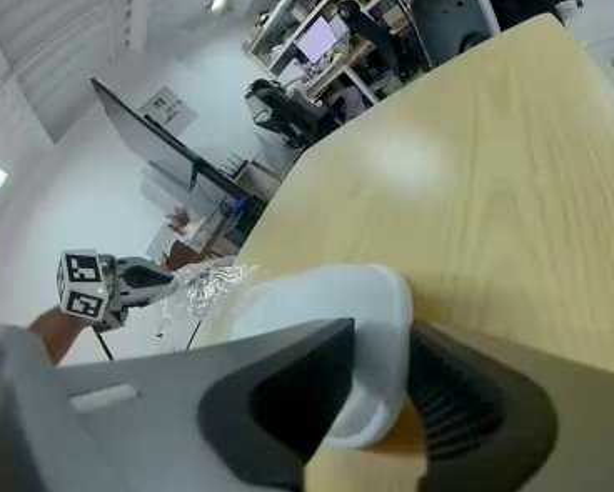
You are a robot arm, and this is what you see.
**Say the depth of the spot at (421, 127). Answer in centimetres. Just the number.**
24.1

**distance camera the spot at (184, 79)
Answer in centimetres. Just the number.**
296.8

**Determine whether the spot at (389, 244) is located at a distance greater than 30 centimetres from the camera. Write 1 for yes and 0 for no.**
0

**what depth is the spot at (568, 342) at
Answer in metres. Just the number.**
0.065

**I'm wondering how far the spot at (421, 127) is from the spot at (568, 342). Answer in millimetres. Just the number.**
252

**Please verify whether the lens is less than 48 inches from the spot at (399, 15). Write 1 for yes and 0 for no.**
0

